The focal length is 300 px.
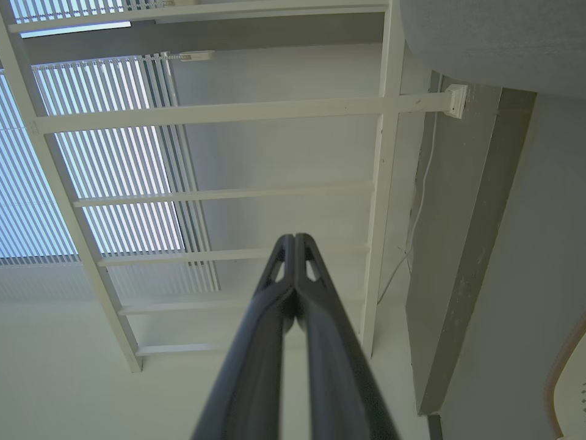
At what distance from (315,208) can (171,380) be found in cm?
84.6

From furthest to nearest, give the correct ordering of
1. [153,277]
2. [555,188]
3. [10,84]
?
[153,277], [10,84], [555,188]

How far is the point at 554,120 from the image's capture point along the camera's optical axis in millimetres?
530

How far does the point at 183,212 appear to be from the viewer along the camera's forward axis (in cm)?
96.9

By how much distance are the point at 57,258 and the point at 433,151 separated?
142.0 centimetres

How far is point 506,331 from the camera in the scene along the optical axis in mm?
696

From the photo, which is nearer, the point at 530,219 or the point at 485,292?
the point at 530,219

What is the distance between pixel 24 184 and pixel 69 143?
15.07 inches

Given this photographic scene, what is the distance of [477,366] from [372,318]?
1.011 ft

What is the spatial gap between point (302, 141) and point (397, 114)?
0.340m

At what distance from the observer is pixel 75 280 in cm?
121.1

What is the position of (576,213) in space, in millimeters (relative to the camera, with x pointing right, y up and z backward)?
(483, 11, -504)

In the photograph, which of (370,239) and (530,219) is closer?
(530,219)

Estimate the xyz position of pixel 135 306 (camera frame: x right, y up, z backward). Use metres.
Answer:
(-0.564, -0.312, -1.062)

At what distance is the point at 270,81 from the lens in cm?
87.6

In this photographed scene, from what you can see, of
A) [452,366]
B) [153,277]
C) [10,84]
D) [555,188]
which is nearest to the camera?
[555,188]

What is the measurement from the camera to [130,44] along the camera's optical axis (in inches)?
28.48

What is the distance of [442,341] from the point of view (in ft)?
2.840

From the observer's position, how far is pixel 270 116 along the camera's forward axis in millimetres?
688

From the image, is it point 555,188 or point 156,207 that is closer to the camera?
point 555,188

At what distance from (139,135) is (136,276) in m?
0.534

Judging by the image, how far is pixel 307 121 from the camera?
935 mm

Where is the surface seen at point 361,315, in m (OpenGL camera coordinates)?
(0.237, -0.328, -1.032)
